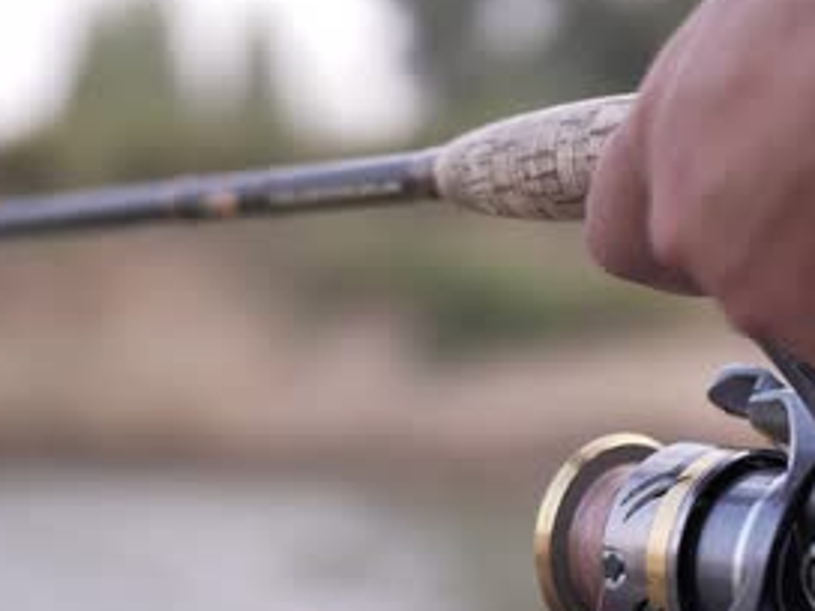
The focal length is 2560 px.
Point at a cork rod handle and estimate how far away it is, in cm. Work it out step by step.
Position in the image: (531, 160)
Endpoints: (438, 196), (633, 103)
Span in the image = √((633 - 438)² + (196 - 103)²) = 216 px
Physical span ≈ 5.1 cm
Distance from the camera = focal length · physical span / span in the image = 2560 · 5.1 / 216 = 60.4 cm
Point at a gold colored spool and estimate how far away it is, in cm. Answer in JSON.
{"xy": [564, 519], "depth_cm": 57.1}
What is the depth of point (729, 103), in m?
0.472
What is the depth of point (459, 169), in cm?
65.0
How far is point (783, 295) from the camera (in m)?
0.474
